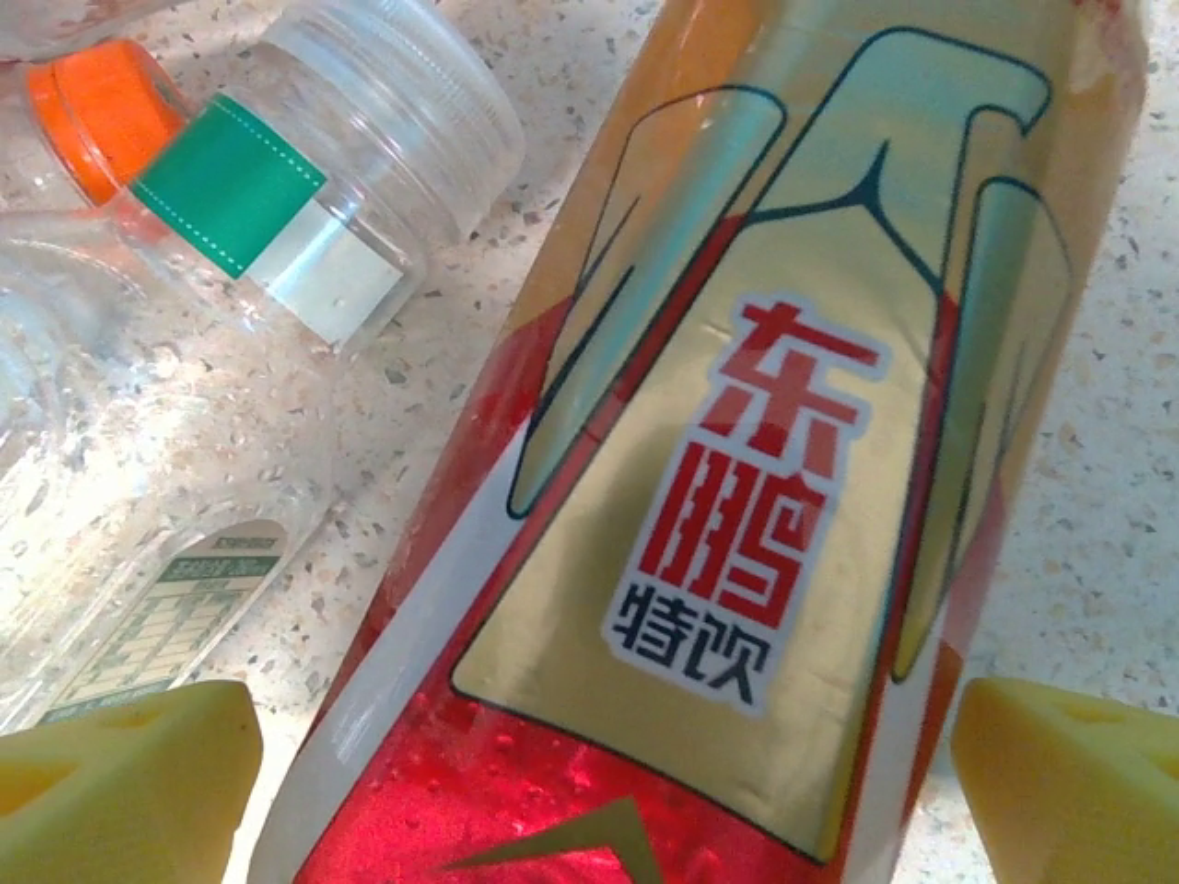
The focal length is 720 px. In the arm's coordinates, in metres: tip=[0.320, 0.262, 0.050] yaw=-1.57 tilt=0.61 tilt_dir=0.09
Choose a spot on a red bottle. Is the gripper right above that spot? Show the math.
Red bottle: at (693, 560)
Going straight down, the gripper lands at: (602, 717)
Offset right in the image ≈ 0.011 m
Offset up in the image ≈ 0.020 m
Image right, in the arm's axes = (cos(yaw), sin(yaw)) = (cos(-1.57), sin(-1.57)) = (0.001, -1.000)
Image up, in the arm's axes = (-sin(yaw), cos(yaw)) = (1.000, 0.001)
Move = offset right × image right + offset up × image up = 0.011 × (0.001, -1.000) + 0.020 × (1.000, 0.001) = (0.020, -0.011) m
Target = tip + move = (0.320, 0.262) + (0.020, -0.011) = (0.340, 0.251) m
Length of the move = √(0.020² + (-0.011)²) = 0.023 m
Lined up (within 0.02 m)? 0.023 ≥ 0.02, so no
